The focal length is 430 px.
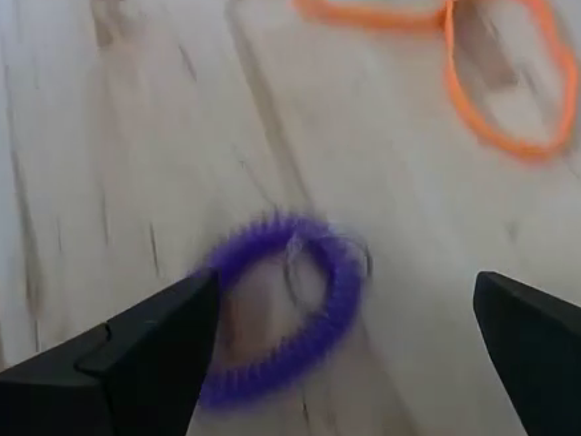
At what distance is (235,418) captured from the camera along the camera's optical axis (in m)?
0.111

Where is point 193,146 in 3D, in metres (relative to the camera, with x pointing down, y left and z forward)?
(-0.022, 0.030, 0.137)

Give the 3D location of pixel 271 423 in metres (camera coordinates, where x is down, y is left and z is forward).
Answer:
(0.053, 0.005, 0.111)

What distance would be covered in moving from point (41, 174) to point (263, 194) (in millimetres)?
69

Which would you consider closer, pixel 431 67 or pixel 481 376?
pixel 481 376

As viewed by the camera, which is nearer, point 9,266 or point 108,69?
point 9,266

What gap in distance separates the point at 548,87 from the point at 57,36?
168 mm

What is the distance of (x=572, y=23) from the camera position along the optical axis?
0.480 feet

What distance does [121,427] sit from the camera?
64mm

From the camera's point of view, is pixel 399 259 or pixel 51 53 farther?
pixel 51 53

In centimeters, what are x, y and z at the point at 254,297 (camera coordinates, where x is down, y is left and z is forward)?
(2.2, 1.0, 12.1)

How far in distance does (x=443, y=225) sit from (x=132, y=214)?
0.092m

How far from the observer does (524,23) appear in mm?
147

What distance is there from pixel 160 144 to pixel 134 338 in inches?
3.16

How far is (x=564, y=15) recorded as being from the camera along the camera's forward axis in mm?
148

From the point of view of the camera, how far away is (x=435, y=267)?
121 mm

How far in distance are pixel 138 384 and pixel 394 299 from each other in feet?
0.241

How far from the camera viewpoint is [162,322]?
78mm

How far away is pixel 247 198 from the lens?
0.428 ft

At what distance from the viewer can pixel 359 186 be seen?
0.427 ft

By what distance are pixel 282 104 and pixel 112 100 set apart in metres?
0.056
